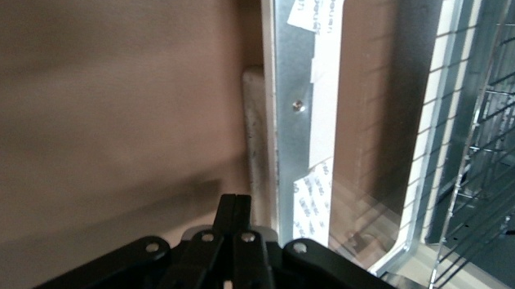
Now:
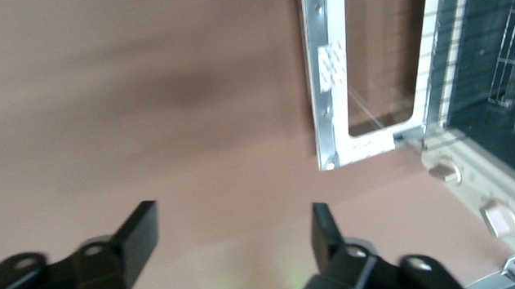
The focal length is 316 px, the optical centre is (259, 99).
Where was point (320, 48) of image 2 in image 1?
[298, 180]
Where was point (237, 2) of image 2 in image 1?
[115, 95]
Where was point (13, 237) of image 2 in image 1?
out of view
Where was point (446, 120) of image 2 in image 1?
[429, 234]
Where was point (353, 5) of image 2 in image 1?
hidden
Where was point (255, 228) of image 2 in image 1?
out of view
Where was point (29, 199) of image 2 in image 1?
out of view
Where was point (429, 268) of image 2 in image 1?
on the gripper
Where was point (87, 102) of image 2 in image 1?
out of view
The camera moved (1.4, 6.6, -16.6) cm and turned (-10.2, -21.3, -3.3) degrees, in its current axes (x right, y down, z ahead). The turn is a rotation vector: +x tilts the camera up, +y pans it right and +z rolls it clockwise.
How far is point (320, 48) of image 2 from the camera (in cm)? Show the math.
Match in image 1: (298, 180)
Lens distortion: small
Corrected for the turn = (298, 180) rotated by (10.2, 21.3, 3.3) degrees = (422, 134)
Shift in x = 422 − 320 = 102 px
Pixels from centre = 422 − 259 = 163 px
Depth = (focal length × move right − pixels from centre × move ahead) / shift = (316 × 1.4 − 163 × (-16.6)) / 102 = (442.4 − (-2705.8)) / 102 = 3148.2 / 102 = 30.9 cm
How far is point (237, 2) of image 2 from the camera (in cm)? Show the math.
Match in image 1: (115, 95)
Lens distortion: small
Corrected for the turn = (115, 95) rotated by (10.2, 21.3, 3.3) degrees = (242, 36)
Shift in y = 36 − 2 = 34 px
Pixels from centre = 36 − 99 = -63 px
Depth = (focal length × move down − pixels from centre × move ahead) / shift = (316 × 6.6 − (-63) × (-16.6)) / 34 = (2085.6 − 1045.8) / 34 = 1039.8 / 34 = 30.6 cm
